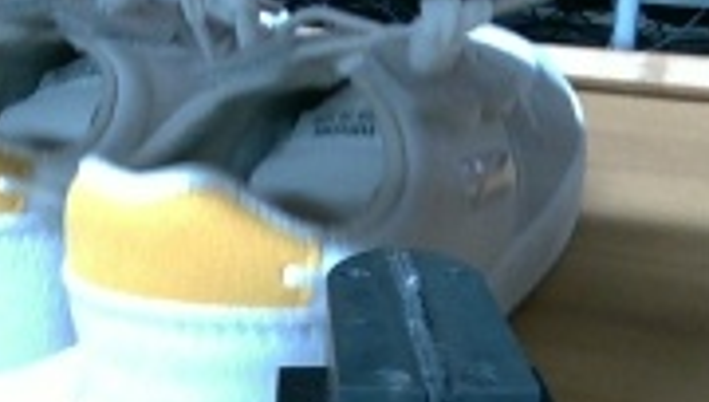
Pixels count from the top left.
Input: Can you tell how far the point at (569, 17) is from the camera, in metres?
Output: Around 2.065m
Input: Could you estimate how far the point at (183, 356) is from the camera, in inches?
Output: Around 4.7in
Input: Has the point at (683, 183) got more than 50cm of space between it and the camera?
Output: No
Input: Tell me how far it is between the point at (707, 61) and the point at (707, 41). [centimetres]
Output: Around 183.4cm
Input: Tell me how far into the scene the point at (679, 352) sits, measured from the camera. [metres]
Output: Around 0.176m
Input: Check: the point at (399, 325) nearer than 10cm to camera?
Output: Yes
